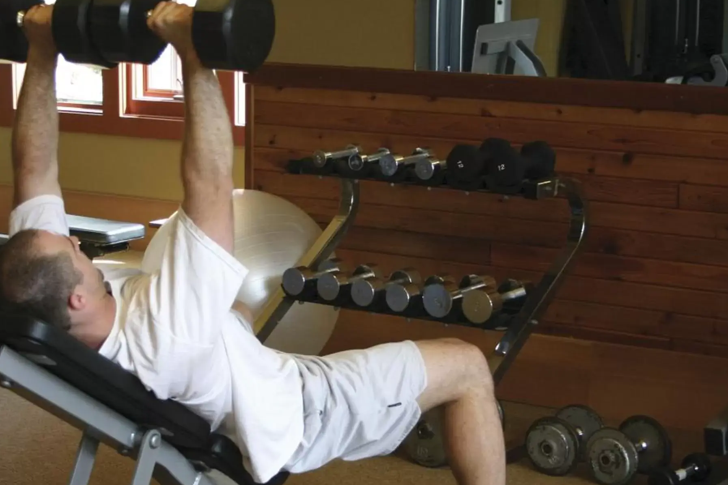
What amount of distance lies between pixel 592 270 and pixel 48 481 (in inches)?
63.2

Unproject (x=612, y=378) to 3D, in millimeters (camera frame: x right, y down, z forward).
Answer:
(695, 383, 3940)

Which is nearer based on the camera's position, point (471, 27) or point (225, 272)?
point (225, 272)

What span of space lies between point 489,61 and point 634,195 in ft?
1.99

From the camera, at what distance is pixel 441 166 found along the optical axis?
3664mm

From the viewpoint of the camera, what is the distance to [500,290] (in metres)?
3.70

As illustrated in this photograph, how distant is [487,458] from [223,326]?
61cm

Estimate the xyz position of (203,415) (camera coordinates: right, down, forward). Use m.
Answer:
(-0.28, 0.30, 2.41)

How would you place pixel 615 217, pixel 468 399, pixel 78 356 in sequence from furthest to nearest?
pixel 615 217
pixel 468 399
pixel 78 356

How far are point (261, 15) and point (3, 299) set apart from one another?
615 mm

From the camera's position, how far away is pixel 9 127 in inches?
254

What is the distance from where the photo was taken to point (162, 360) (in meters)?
2.27

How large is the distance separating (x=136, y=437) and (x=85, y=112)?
4.09 metres

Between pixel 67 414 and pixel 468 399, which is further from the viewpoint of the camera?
pixel 468 399

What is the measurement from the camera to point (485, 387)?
2.67 metres

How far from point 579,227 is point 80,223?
2026mm

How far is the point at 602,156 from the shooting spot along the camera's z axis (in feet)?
12.7

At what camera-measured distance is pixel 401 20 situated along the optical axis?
4.30m

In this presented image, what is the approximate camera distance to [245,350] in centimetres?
242

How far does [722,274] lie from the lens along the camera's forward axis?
374 cm

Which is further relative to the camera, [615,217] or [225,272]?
[615,217]

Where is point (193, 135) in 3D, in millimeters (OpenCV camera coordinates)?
(-270, -170, 2210)

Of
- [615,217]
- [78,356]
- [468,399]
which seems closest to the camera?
[78,356]
